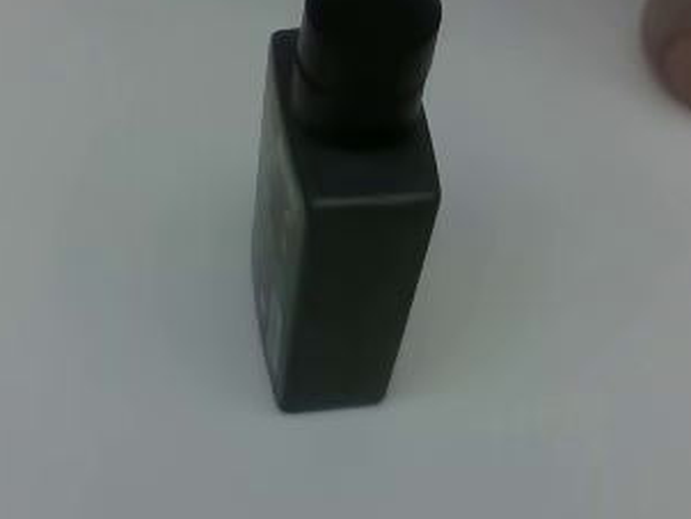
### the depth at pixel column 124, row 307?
42.9 centimetres or so.

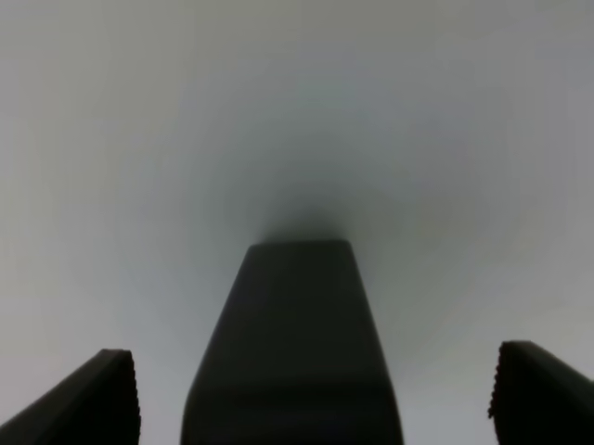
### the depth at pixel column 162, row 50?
16.5 centimetres or so.

